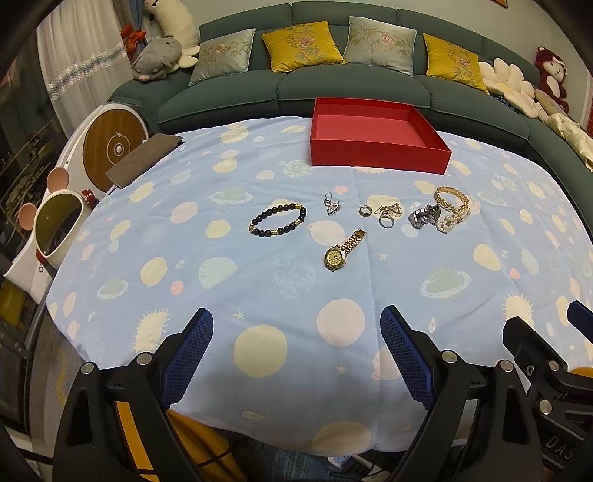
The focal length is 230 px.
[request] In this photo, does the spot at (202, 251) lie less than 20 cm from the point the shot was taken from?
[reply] No.
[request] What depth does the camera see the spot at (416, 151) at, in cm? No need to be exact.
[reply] About 31 cm.
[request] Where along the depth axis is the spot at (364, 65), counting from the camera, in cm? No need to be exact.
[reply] About 95 cm.
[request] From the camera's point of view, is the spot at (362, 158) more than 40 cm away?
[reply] No.
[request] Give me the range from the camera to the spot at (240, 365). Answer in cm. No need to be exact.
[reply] About 19 cm.
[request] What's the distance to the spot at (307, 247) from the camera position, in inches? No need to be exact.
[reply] About 10 in.
